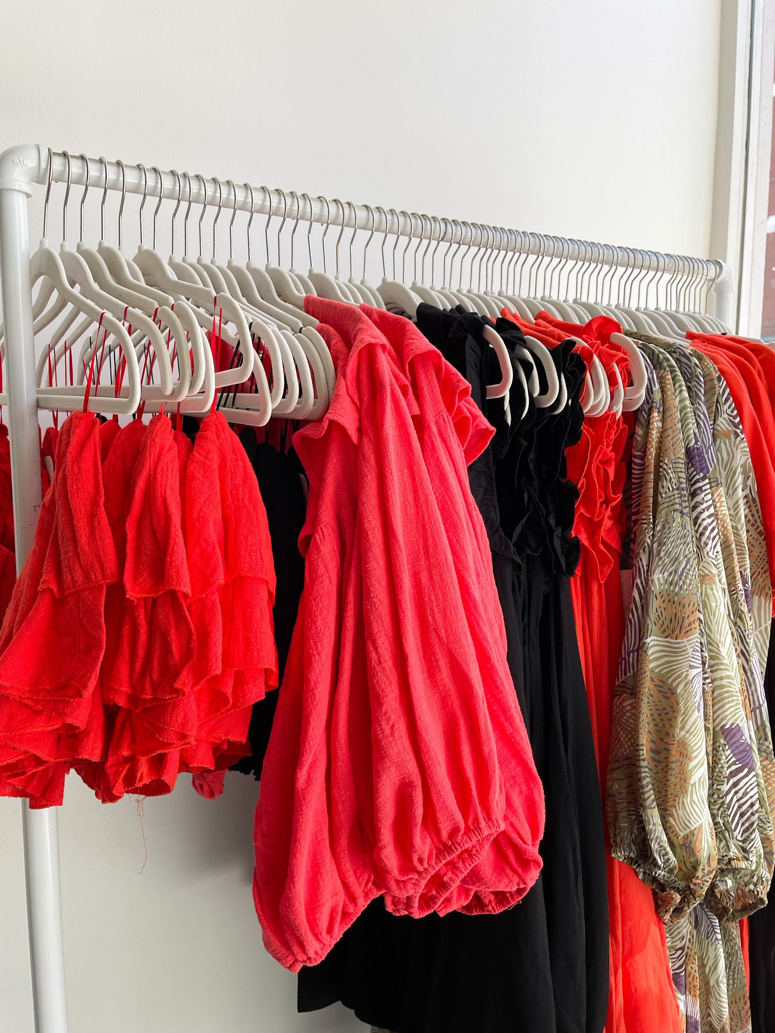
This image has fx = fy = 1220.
distance from camera to the red garment at 373,682: 1.018 m
depth reading for the white plastic hanger at 100,317: 1.004 m
